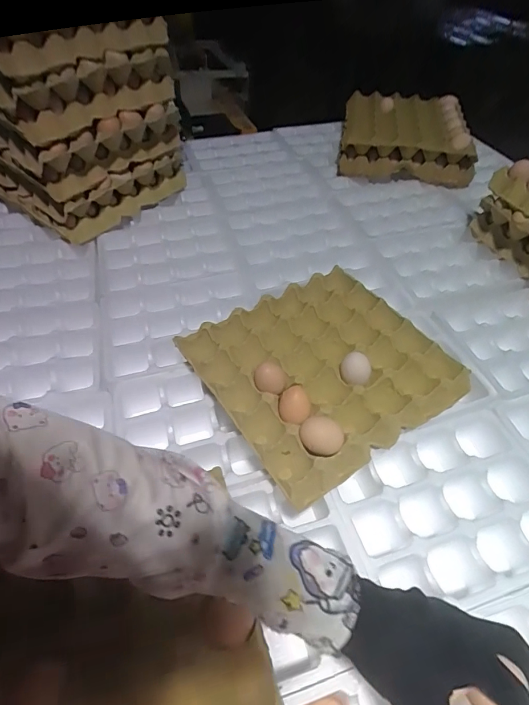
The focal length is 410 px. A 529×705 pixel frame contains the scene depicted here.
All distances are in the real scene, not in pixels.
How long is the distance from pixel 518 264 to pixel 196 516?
0.74m

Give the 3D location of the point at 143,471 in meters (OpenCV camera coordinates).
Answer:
(-0.074, 0.073, 0.251)

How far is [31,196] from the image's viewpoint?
80.5cm

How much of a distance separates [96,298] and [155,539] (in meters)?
0.53

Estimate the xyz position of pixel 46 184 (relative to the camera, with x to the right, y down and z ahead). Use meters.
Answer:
(-0.380, -0.294, 0.717)

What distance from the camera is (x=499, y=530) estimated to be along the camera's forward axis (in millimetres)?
440

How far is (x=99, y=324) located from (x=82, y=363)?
79mm

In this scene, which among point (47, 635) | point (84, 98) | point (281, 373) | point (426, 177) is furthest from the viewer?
point (426, 177)

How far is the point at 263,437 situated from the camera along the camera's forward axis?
1.598 feet

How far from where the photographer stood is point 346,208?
885 millimetres

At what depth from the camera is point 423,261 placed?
75.7cm

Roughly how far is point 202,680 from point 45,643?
5.48 inches

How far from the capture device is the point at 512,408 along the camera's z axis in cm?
54.4

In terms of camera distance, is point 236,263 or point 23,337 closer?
point 23,337

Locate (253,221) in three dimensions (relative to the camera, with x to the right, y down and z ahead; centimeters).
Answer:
(-2.2, -26.9, 84.5)

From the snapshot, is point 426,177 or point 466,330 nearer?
point 466,330

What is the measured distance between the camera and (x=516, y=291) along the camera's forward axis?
0.71 m

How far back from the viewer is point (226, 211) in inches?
33.91

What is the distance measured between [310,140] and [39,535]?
4.092 ft

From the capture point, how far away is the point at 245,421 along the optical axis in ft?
1.59

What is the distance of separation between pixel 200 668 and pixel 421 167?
1.00 metres

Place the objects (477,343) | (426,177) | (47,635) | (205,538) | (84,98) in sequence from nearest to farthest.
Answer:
(205,538) < (47,635) < (477,343) < (84,98) < (426,177)

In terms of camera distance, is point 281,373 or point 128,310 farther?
point 128,310
